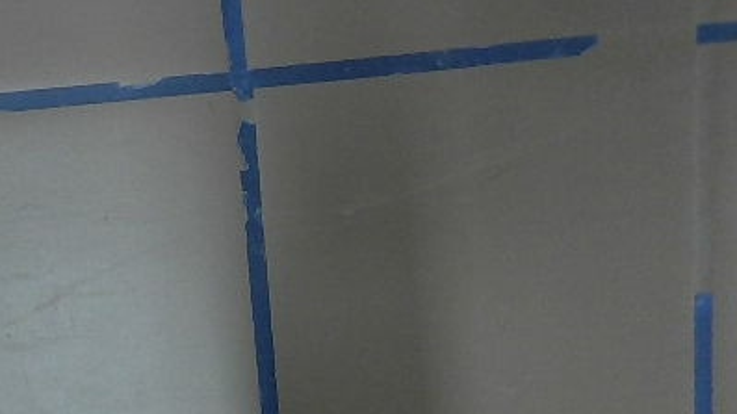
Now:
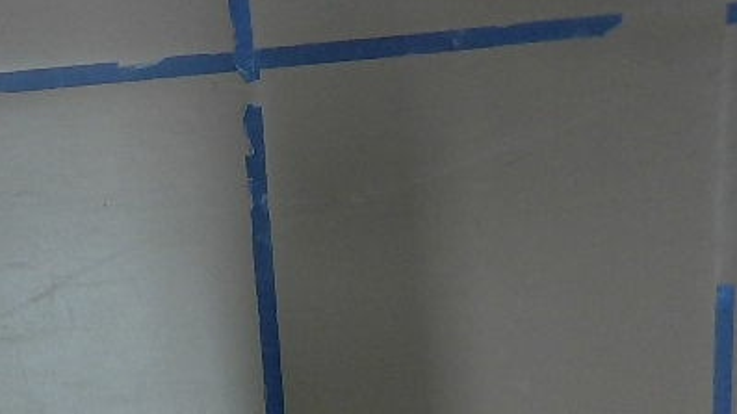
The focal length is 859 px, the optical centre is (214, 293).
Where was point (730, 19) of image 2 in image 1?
[700, 40]
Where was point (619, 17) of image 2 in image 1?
[594, 38]
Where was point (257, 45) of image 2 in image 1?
[250, 65]
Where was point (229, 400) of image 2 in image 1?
[225, 406]
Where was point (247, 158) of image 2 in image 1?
[242, 173]
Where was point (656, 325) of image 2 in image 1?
[637, 333]
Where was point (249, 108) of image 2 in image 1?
[244, 125]
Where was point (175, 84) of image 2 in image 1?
[173, 102]
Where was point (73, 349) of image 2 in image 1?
[75, 357]
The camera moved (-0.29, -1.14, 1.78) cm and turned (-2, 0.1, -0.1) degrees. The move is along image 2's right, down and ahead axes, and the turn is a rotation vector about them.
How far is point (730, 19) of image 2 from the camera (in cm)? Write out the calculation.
Match in image 1: (700, 40)
Lens distortion: small
With the camera's turn undone = (700, 40) rotated by (2, -0.1, 0.1) degrees = (704, 8)
Shift in x = 704 - 730 = -26 px
Pixels from centre = 704 - 214 = 490 px
Depth = (focal length · move right - pixels from centre · move ahead) / shift = (859 · (-0.29) - 490 · 1.78) / (-26) = (-249.11 - 872.2) / (-26) = -1121.31 / (-26) = 43.1 cm
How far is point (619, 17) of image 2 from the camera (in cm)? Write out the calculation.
Match in image 1: (594, 38)
Lens distortion: small
With the camera's turn undone = (594, 38) rotated by (2, -0.1, 0.1) degrees = (597, 6)
Shift in x = 597 - 619 = -22 px
Pixels from centre = 597 - 214 = 383 px
Depth = (focal length · move right - pixels from centre · move ahead) / shift = (859 · (-0.29) - 383 · 1.78) / (-22) = (-249.11 - 681.74) / (-22) = -930.85 / (-22) = 42.3 cm
